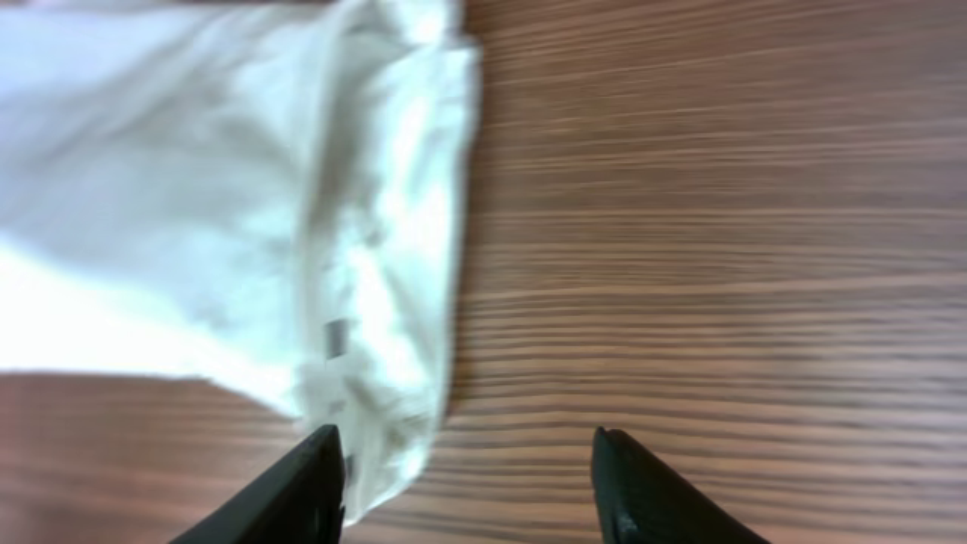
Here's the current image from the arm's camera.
Which way and how far, horizontally and vertically, to line the fingers up with the white fabric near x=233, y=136, in cm? Roughly is fine. Spell it out. eleven centimetres left / four centimetres up
What forward distance along the gripper's pointing direction separates the fingertips from the white fabric, in cm? Roughly is fine. Spell it out. fourteen centimetres
